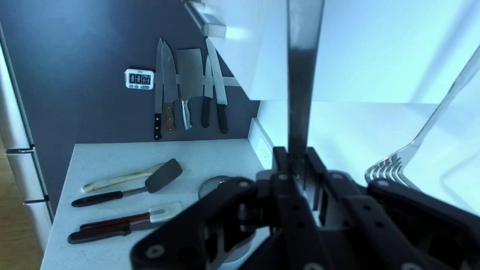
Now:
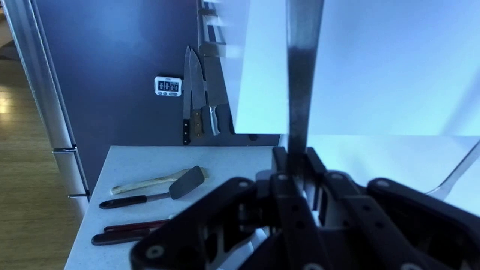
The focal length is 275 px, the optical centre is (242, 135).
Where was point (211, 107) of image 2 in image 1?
[183, 100]
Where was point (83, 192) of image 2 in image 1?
[41, 198]
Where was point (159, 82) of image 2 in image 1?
[131, 75]
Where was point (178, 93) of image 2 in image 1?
[150, 87]
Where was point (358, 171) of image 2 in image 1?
[331, 150]
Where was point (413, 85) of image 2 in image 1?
[392, 57]
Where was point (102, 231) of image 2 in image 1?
[77, 230]
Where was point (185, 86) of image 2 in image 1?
[157, 79]
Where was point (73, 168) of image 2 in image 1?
[30, 171]
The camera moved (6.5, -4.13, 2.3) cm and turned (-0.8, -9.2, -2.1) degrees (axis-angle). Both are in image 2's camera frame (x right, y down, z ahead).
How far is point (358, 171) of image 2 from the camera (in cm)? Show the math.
Same point in image 1: (331, 150)
Lens distortion: small
Without the rotation = (331, 150) rotated by (0.8, 9.2, 2.1) degrees = (382, 151)
Parallax in x = 382 - 358 = 24 px
Pixels from centre = 382 - 242 = 140 px
Depth = (focal length * move right - pixels from centre * move ahead) / parallax = (275 * 6.5 - 140 * 2.3) / 24 = (1787.5 - 322) / 24 = 1465.5 / 24 = 61.1 cm
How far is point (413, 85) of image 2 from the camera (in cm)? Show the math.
Same point in image 1: (392, 57)
Lens distortion: small
Without the rotation = (392, 57) rotated by (0.8, 9.2, 2.1) degrees = (460, 51)
Parallax in x = 460 - 413 = 47 px
Pixels from centre = 460 - 242 = 218 px
Depth = (focal length * move right - pixels from centre * move ahead) / parallax = (275 * 6.5 - 218 * 2.3) / 47 = (1787.5 - 501.4) / 47 = 1286.1 / 47 = 27.4 cm
